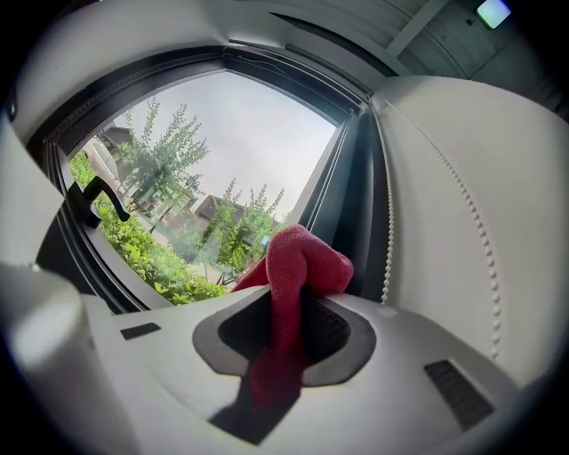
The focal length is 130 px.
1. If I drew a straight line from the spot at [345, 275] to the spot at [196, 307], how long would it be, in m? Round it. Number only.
0.11
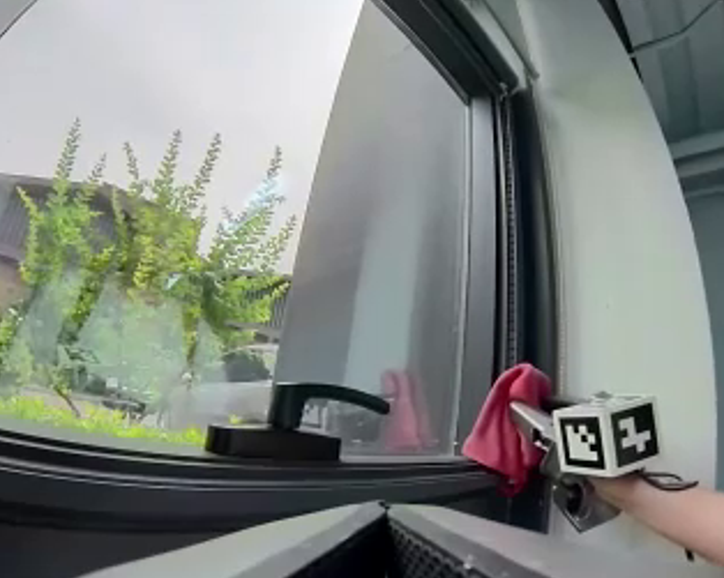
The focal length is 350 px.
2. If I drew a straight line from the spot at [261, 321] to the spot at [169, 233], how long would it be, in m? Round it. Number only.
0.12
